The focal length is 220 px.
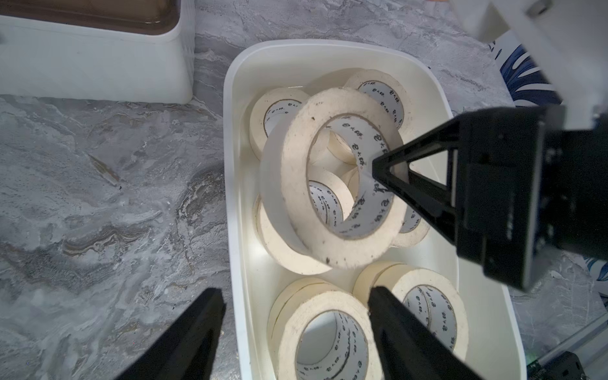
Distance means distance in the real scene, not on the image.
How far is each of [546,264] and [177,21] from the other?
11.86 inches

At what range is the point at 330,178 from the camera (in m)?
0.271

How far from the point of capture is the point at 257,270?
0.293 metres

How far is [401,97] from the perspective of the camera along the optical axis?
334mm

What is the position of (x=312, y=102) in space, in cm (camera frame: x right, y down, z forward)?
(0.6, -6.0, 15.7)

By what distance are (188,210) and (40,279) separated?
157 mm

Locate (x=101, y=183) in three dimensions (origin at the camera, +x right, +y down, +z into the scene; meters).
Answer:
(-0.250, -0.008, 0.260)

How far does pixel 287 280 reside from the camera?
0.302m

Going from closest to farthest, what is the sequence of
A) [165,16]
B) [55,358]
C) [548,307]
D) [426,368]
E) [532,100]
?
[426,368] < [165,16] < [55,358] < [548,307] < [532,100]

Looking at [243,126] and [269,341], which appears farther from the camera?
[243,126]

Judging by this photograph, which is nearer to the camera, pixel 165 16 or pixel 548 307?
pixel 165 16

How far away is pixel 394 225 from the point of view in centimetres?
19.3

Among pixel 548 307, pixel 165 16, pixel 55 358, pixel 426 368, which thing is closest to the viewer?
pixel 426 368

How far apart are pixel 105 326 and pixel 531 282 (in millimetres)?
364

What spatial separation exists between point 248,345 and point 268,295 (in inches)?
3.69

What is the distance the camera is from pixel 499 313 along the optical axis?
0.993 feet

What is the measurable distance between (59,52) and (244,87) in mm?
175

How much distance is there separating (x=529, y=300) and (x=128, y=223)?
653 millimetres

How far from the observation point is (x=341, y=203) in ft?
0.883

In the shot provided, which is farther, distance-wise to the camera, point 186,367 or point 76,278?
point 76,278

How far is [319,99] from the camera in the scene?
159mm

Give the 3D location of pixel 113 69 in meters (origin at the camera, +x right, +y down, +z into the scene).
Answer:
(-0.202, -0.120, 0.218)

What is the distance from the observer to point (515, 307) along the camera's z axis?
1.329 ft
